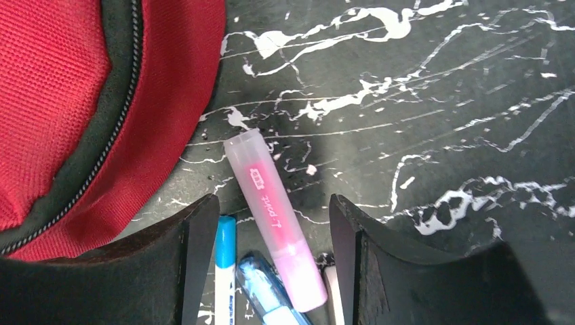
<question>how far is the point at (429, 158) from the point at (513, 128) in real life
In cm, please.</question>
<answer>6.0 cm</answer>
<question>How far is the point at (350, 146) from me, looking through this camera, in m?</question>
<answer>0.186 m</answer>
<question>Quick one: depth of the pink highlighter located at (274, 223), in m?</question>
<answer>0.174 m</answer>
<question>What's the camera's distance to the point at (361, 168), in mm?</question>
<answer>189 mm</answer>
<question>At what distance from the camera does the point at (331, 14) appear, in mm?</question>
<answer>172 mm</answer>
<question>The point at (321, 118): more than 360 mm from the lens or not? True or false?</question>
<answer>False</answer>
